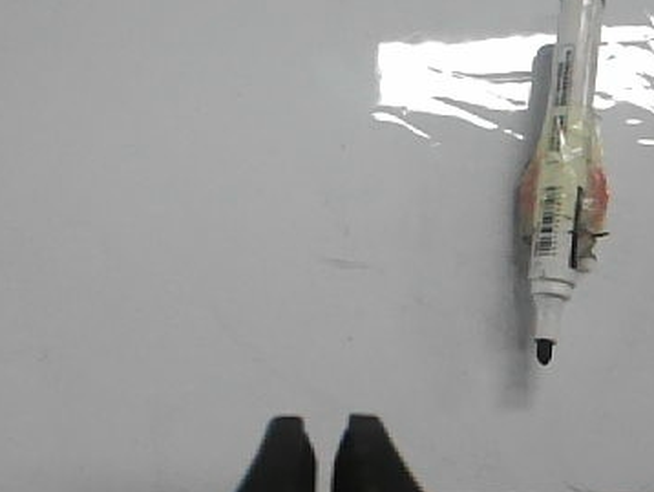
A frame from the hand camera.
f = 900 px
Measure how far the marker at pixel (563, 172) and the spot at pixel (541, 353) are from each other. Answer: About 5.9 cm.
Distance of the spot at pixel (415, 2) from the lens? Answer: Roughly 34.3 cm from the viewpoint.
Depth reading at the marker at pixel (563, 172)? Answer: Roughly 29.4 cm.
